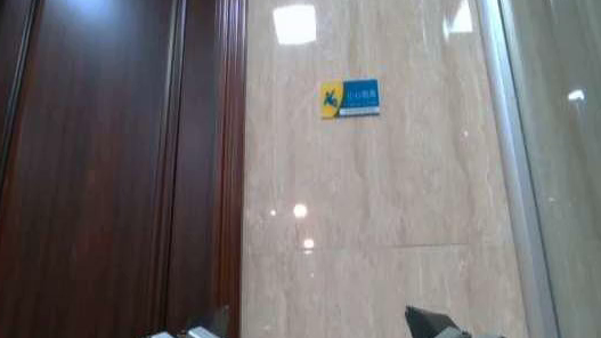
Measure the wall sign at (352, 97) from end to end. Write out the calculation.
True size ≈ 11.7 cm
Edge pixels: (321, 100), (378, 96)
Size in the image = √((378 - 321)² + (100 - 96)²) = 57 px
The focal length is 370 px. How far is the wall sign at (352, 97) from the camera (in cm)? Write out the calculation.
Depth = focal length · true size / size in the image = 370 · 11.7 / 57 = 75.9 cm
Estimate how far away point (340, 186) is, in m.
0.71
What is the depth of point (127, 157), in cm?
86.3
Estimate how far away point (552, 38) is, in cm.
63.4
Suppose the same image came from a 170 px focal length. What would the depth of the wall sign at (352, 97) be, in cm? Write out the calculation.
Depth = focal length · true size / size in the image = 170 · 11.7 / 57 = 34.9 cm
